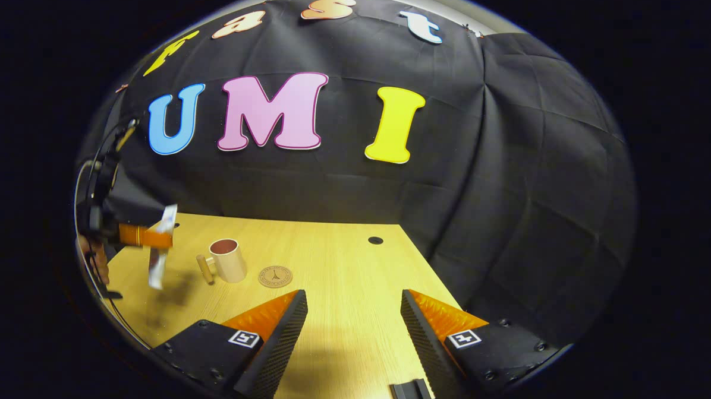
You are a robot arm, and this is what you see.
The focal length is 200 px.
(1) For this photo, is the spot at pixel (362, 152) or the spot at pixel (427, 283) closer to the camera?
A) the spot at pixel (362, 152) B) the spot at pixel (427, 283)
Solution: B)
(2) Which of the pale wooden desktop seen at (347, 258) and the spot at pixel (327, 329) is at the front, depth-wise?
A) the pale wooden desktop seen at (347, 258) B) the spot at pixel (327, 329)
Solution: B)
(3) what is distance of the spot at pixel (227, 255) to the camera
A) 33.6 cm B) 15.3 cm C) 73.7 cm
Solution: A)
